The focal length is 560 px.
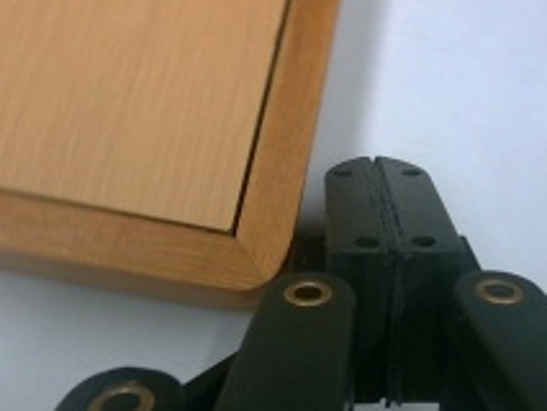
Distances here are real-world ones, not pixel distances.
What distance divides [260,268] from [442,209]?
0.032m

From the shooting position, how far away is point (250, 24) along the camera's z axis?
124 mm

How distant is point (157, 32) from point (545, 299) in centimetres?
9.4

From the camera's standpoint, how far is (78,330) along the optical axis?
10.4 centimetres

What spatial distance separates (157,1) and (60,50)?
24mm

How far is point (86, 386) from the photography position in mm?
65

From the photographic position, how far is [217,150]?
0.103 m

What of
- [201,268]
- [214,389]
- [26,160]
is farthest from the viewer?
[26,160]

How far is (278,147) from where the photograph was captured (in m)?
0.102

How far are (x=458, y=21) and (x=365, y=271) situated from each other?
0.266ft

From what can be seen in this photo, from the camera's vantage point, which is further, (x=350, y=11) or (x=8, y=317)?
(x=350, y=11)

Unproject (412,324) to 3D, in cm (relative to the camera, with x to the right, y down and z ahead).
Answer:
(2.1, 1.8, 8.2)

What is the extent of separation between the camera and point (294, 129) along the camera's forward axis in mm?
103

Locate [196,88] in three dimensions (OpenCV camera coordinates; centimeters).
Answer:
(-1.4, -2.2, 10.9)

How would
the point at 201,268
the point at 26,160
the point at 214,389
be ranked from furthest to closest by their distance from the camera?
the point at 26,160, the point at 201,268, the point at 214,389

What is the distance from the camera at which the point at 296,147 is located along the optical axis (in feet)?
0.332

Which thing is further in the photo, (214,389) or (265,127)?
(265,127)

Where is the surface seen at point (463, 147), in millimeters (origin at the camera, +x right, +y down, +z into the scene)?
(42, -13, 120)

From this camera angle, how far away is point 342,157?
0.106 m

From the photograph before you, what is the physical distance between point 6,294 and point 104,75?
4.9 cm

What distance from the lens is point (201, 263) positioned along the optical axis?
0.096 metres

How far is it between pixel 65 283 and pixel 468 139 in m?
0.088

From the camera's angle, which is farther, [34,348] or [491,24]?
[491,24]
